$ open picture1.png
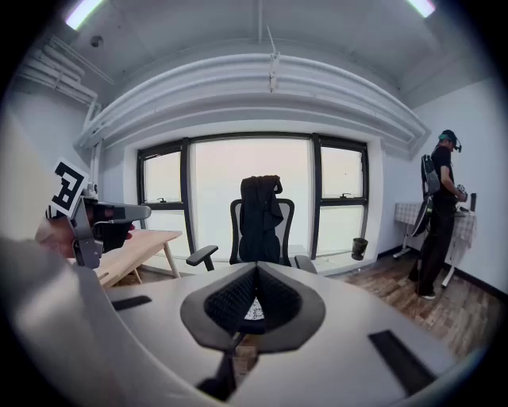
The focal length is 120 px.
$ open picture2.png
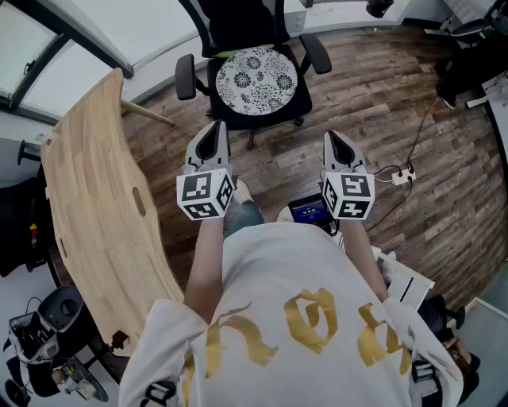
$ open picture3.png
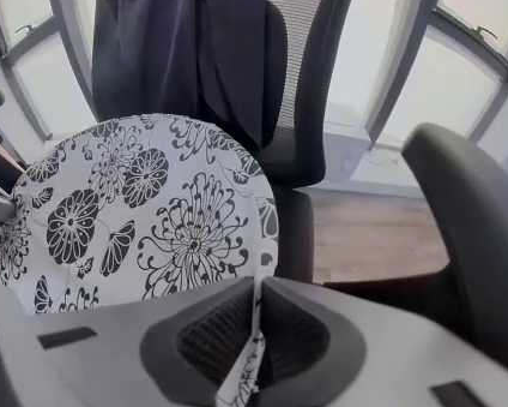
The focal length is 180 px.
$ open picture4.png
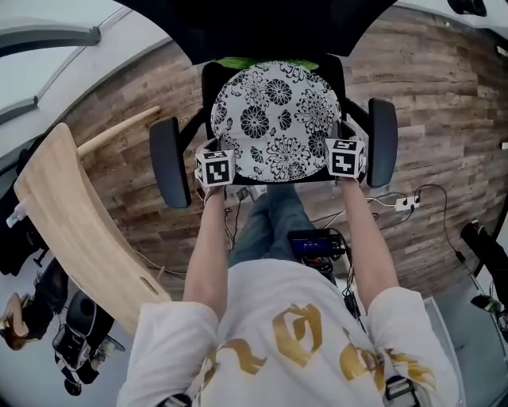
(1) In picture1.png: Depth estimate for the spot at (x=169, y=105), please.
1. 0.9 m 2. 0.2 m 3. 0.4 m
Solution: 1
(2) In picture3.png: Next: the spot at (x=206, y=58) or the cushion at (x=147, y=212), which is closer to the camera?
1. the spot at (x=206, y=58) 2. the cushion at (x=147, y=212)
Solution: 2
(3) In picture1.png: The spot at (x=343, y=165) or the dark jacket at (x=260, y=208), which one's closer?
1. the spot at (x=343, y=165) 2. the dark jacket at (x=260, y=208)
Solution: 2
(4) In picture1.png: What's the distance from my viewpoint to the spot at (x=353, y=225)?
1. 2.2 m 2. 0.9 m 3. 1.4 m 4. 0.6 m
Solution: 3
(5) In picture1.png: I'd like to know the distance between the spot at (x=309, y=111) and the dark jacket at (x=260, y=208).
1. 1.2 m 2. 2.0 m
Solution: 1
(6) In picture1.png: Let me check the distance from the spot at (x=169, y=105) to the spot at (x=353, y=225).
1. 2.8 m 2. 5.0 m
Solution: 1
